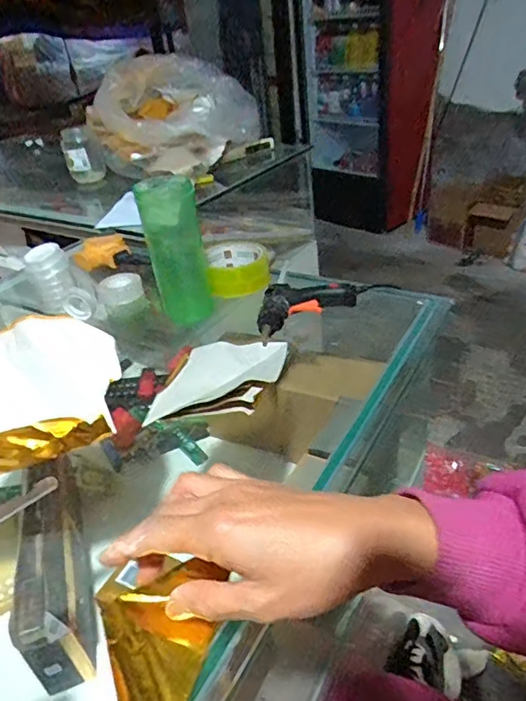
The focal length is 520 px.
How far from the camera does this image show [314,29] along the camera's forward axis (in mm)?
2194

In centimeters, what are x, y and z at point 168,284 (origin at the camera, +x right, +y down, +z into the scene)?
(-11.0, -7.7, 60.4)

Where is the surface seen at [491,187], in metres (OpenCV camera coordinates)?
(0.920, -0.655, 2.086)

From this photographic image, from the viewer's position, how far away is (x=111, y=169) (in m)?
1.141

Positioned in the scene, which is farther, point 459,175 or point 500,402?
point 459,175

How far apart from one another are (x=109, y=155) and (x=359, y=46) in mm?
1311

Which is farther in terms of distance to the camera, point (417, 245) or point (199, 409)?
point (417, 245)

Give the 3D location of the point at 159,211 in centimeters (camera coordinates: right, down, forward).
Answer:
(-11.2, -15.0, 56.0)

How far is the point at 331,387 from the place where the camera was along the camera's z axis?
63.8 centimetres

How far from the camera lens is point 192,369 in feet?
1.697

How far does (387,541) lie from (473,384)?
161.3 centimetres

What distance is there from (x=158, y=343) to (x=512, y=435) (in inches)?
44.00

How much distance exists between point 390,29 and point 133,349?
1.624m

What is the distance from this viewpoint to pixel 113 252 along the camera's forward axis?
72.7 cm

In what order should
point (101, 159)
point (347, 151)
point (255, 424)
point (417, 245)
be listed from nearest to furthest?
point (255, 424) < point (101, 159) < point (347, 151) < point (417, 245)

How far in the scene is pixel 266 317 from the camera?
548 millimetres

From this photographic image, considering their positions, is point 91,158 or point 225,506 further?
point 91,158

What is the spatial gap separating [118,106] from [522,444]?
1383 millimetres

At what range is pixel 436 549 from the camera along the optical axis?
0.841 ft

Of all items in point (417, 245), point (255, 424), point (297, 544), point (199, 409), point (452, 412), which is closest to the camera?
point (297, 544)

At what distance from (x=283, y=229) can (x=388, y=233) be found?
1651mm

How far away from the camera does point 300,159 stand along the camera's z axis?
1.255 m

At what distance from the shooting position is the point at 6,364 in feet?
1.603
